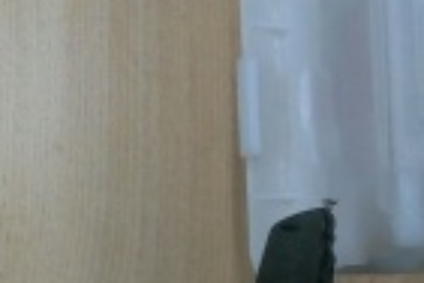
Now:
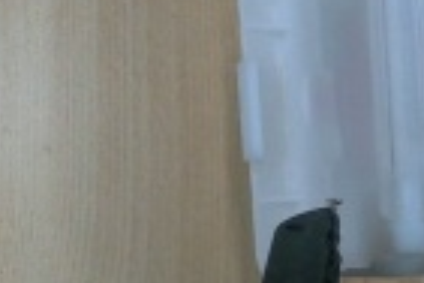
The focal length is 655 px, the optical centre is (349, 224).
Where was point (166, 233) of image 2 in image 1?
[174, 231]
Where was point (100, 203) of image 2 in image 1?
[110, 201]
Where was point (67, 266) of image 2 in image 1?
[76, 263]
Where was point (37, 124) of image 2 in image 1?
[49, 123]
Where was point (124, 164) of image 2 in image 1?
[134, 162]
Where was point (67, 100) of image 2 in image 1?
[78, 100]
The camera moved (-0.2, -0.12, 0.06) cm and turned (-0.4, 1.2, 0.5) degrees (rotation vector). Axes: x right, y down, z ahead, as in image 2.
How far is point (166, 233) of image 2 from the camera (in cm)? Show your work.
Same point in image 1: (174, 231)
Lens distortion: small
With the camera's turn undone = (174, 231) rotated by (0.4, -1.2, -0.5) degrees = (159, 228)
Parallax in x = 159 - 166 = -7 px, too small to triangulate
Depth by eye ≈ 18.0 cm
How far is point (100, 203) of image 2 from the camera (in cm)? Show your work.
Same point in image 1: (110, 201)
Lens distortion: small
With the camera's turn undone = (110, 201) rotated by (0.4, -1.2, -0.5) degrees = (94, 198)
Parallax in x = 94 - 100 = -6 px, too small to triangulate
Depth by eye ≈ 18.0 cm
